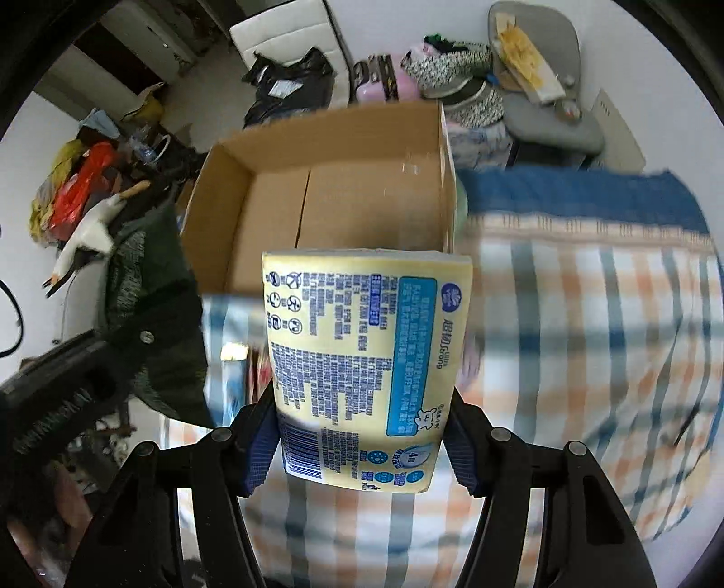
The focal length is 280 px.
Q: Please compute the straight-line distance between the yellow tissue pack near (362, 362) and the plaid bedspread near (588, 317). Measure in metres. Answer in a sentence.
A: It comes to 0.322 m.
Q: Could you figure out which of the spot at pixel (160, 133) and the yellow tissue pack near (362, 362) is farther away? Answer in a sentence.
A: The more distant is the spot at pixel (160, 133).
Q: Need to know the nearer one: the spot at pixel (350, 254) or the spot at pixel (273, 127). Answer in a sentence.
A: The spot at pixel (350, 254) is the nearer one.
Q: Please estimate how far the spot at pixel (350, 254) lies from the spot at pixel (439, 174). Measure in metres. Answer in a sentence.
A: They're about 0.315 m apart.
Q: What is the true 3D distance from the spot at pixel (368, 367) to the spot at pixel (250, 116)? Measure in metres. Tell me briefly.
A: roughly 1.113 m
